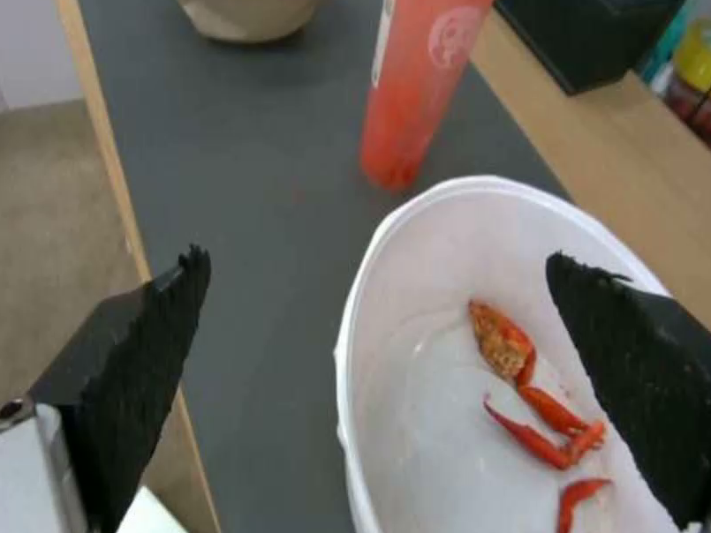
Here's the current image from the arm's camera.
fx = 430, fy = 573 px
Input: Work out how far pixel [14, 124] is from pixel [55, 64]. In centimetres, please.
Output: 17.3 cm
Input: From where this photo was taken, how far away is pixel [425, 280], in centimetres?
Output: 32.5 cm
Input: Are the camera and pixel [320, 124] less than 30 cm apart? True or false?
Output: false
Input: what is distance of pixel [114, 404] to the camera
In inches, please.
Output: 3.1 in
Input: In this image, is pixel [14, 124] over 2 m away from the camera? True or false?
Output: false
